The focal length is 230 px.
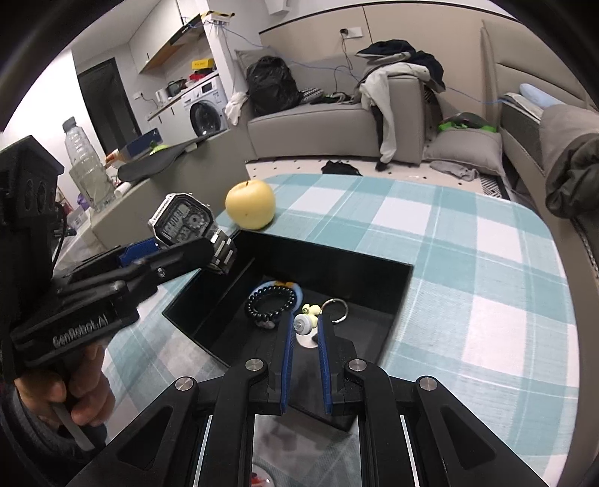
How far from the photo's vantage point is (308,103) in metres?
1.331

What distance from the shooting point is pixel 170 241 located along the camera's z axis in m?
0.124

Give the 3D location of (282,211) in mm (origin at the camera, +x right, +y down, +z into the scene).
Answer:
(-39, -79, 371)

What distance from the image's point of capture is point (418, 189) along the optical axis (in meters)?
0.338

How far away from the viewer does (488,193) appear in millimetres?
819

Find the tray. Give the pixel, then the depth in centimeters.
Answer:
[328, 270], 19.9 centimeters

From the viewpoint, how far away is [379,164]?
1.172 meters

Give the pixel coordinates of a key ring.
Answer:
[337,309]

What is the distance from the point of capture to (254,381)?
7.1 centimetres

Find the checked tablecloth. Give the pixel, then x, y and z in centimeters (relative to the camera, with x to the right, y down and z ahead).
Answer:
(468, 263), at (18.6, 0.4, 21.8)

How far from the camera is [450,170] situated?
38.50 inches

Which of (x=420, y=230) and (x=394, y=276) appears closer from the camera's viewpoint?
(x=394, y=276)

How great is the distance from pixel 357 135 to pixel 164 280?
125.9 cm

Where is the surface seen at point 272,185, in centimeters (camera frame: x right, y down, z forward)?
(-7.0, -15.1, 45.0)

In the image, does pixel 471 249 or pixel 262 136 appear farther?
pixel 262 136

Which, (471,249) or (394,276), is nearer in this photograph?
(394,276)

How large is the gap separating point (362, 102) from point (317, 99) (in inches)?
20.17

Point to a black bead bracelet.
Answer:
(270,302)

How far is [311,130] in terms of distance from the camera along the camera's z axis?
1219 mm

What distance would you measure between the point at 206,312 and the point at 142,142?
1.488m

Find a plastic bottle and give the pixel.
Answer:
[84, 165]

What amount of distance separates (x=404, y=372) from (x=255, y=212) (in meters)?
0.265
